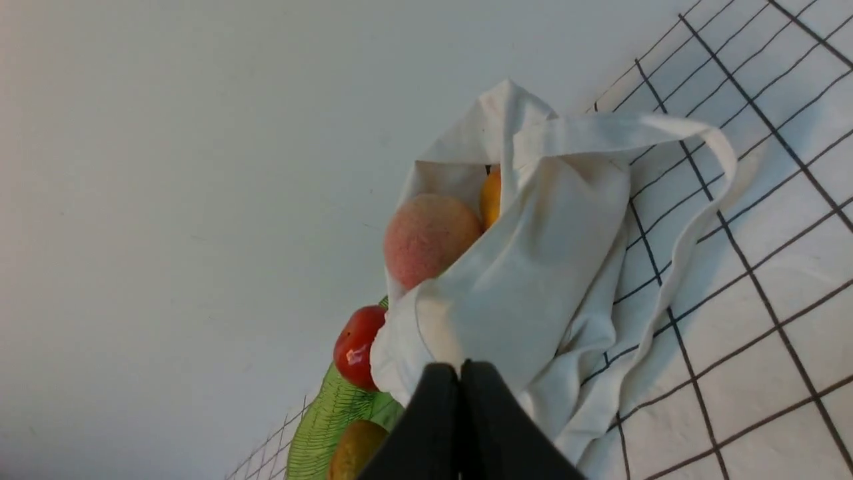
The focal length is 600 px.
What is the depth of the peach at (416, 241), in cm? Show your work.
True size ≈ 7.3 cm
Edges: (385, 262), (470, 208)
Size in pixels = √((470 - 385)² + (262 - 208)²) = 101 px
Depth = focal length · true size / size in pixels = 600 · 7.3 / 101 = 43.4 cm
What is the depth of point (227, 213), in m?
0.655
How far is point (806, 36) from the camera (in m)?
0.370
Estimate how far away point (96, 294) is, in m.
0.726
